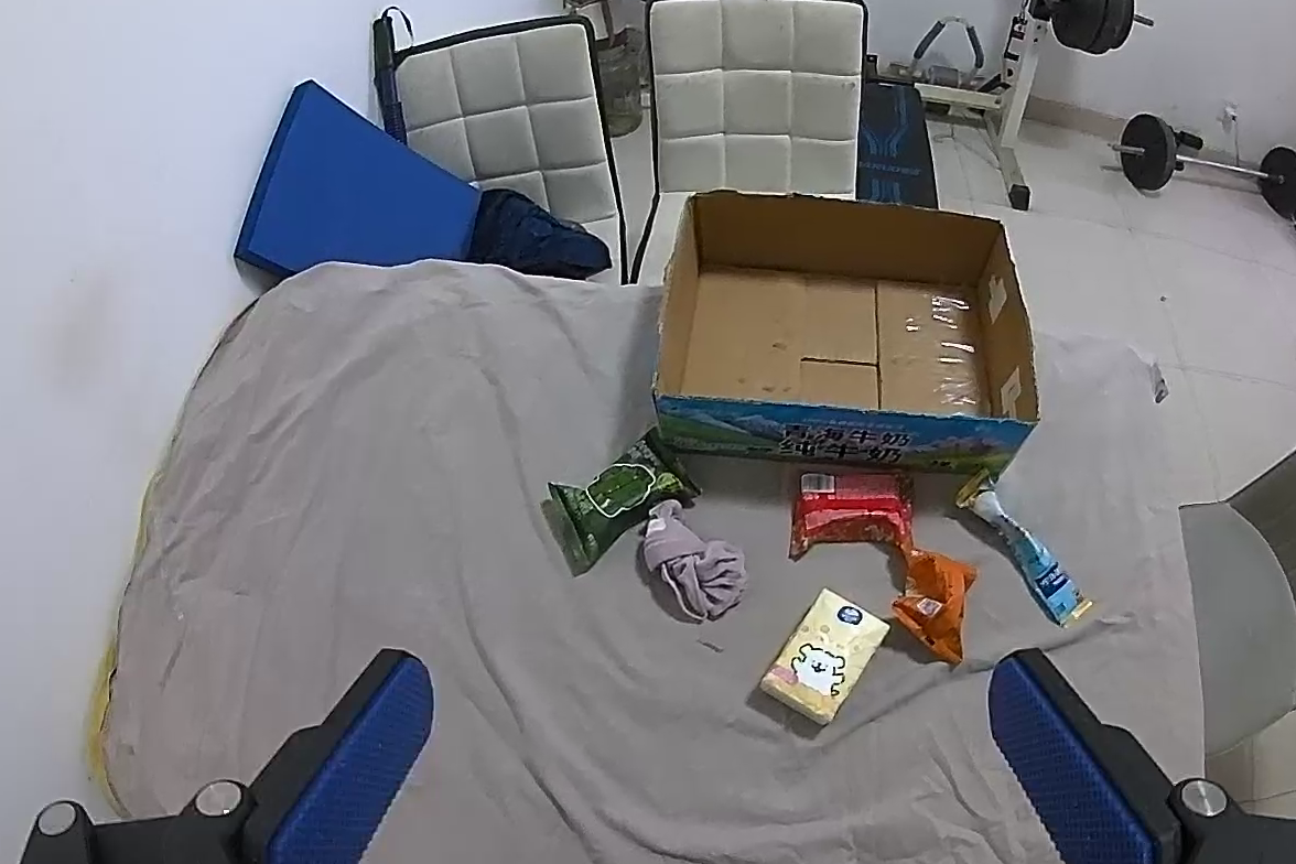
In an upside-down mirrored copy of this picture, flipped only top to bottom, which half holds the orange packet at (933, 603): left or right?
right
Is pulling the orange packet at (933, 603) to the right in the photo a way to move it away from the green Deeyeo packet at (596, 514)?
yes
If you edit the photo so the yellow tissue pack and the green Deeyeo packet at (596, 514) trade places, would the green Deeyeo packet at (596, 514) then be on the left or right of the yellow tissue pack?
right
